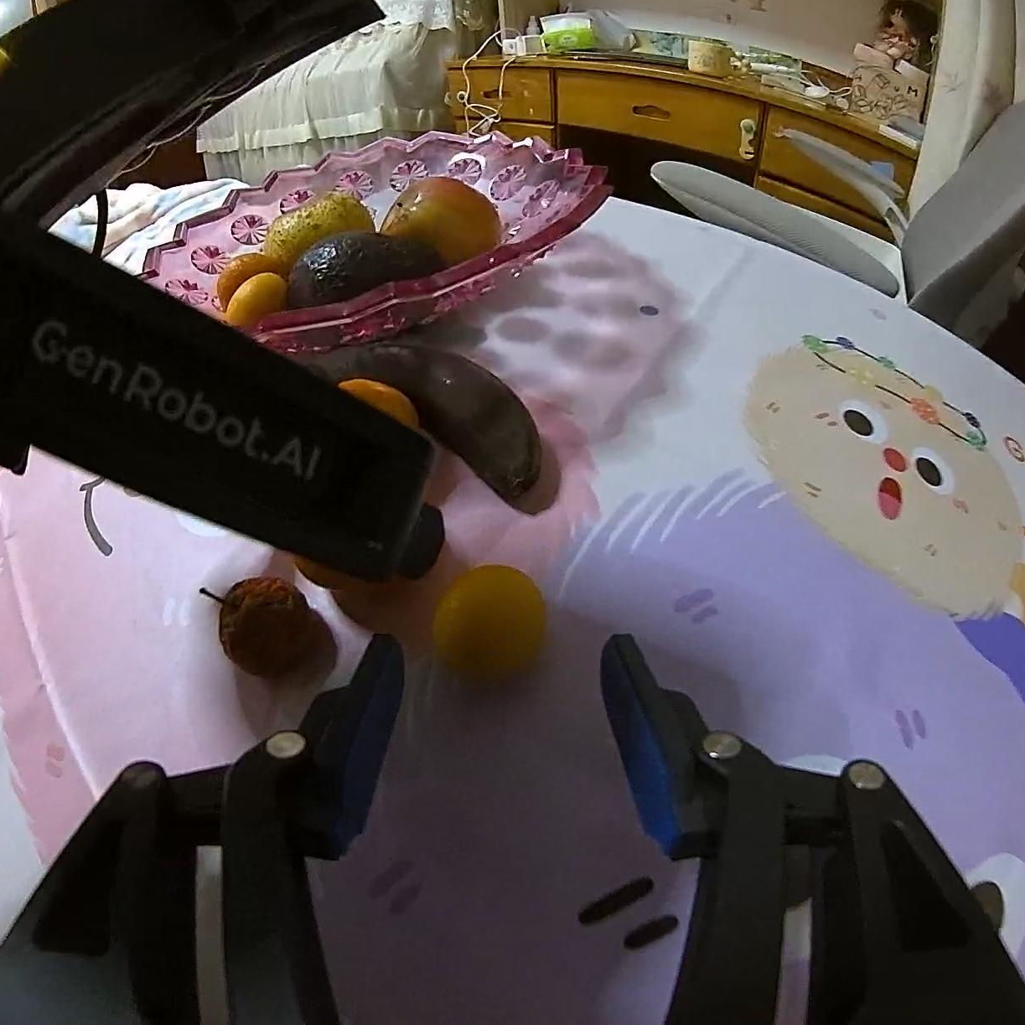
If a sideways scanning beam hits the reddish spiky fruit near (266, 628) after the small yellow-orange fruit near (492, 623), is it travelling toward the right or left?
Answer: Left
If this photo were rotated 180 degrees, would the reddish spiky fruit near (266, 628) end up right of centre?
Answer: Yes
